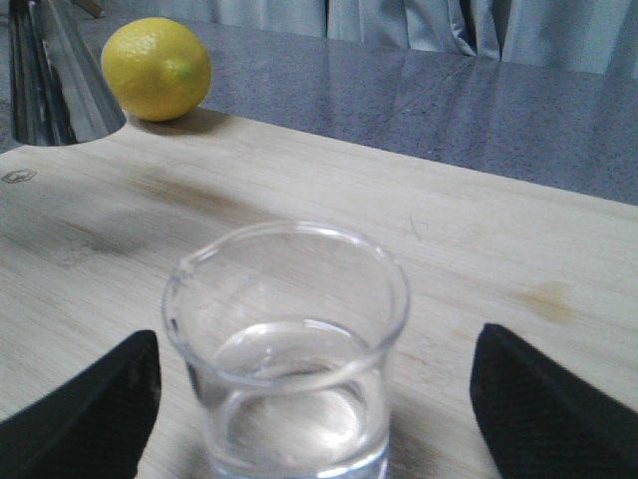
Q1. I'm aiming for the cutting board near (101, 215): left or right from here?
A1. left

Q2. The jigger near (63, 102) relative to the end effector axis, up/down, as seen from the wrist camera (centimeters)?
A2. 5.1 cm up

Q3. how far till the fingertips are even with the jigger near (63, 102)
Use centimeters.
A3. 9.2 cm

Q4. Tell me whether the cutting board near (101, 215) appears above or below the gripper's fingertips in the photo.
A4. above

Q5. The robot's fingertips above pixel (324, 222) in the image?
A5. no

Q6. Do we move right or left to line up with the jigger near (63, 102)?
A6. left

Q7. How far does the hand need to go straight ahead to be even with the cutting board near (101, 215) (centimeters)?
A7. 12.4 cm

